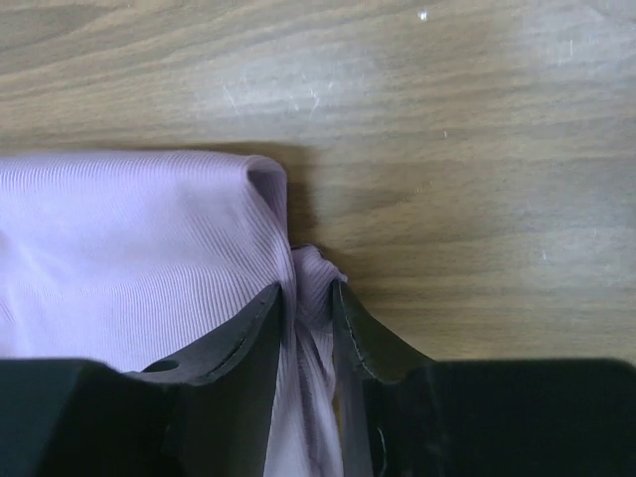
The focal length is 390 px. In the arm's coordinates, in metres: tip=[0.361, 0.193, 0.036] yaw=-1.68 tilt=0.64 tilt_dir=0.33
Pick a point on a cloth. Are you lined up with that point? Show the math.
Cloth: at (133, 250)
Spot straight below the gripper: (306, 292)
Error right in the image ~ -0.071 m
Error up in the image ~ 0.013 m
Image right, in the arm's axes = (cos(yaw), sin(yaw)) = (cos(-1.68), sin(-1.68)) = (-0.109, -0.994)
Image up, in the arm's axes = (-sin(yaw), cos(yaw)) = (0.994, -0.109)
Move = error right * image right + error up * image up = -0.071 * (-0.109, -0.994) + 0.013 * (0.994, -0.109) = (0.021, 0.069) m
Goal = tip + move = (0.361, 0.193) + (0.021, 0.069) = (0.382, 0.262) m
Distance to move = sqrt(0.021**2 + 0.069**2) = 0.072 m
Lined up (within 0.02 m)? 0.072 >= 0.02, so no
